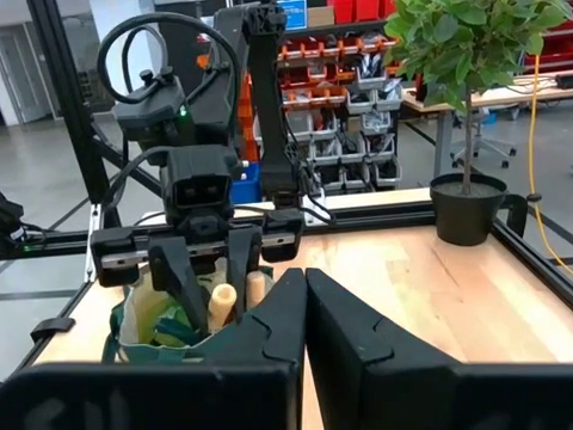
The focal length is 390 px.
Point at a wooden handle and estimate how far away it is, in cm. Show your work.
Location: (226, 294)
Edges: (208, 327), (230, 284)
Span in pixels = √((230 - 208)² + (327 - 284)²) = 48 px
Actual span ≈ 3.5 cm
Distance = focal length · actual span / span in pixels = 390 · 3.5 / 48 = 28.4 cm
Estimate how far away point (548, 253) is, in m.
2.073
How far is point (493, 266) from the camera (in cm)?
60.2
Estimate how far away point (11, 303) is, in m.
2.293
